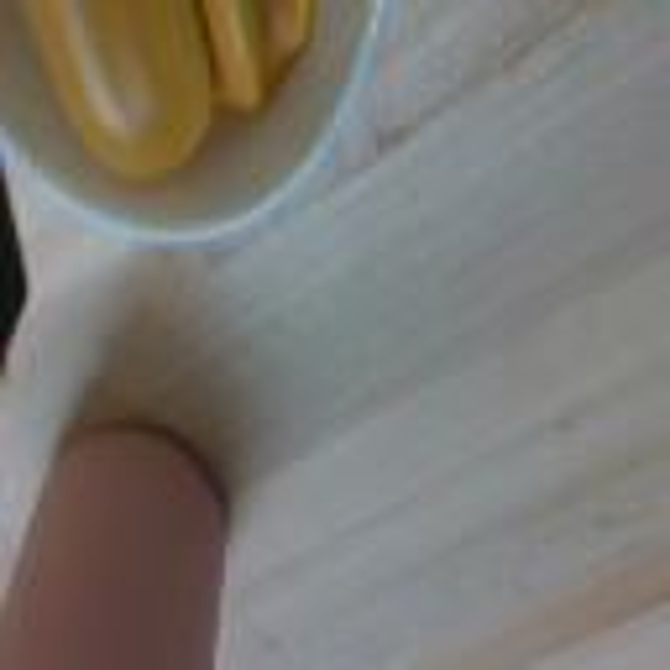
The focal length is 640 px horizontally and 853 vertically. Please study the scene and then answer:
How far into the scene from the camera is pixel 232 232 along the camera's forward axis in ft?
0.744

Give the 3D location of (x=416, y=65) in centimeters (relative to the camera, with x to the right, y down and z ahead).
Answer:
(2.5, -6.3, 20.5)

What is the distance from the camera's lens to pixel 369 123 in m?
0.213

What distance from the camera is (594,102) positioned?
0.691ft

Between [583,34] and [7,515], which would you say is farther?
[7,515]

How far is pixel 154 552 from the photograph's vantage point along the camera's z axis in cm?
22.9

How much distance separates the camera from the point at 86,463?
248 millimetres

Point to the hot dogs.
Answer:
(154, 81)

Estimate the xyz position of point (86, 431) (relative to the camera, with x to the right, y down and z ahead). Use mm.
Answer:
(-100, 30, 261)

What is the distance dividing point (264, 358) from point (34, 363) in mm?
87

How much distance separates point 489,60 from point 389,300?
0.232ft

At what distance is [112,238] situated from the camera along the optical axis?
227 millimetres

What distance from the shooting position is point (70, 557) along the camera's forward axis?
219 mm

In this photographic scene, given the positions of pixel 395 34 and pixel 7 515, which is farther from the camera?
pixel 7 515

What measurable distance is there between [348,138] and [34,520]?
157 millimetres

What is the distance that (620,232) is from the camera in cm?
23.0

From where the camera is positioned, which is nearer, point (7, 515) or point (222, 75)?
point (222, 75)

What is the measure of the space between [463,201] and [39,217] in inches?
5.73
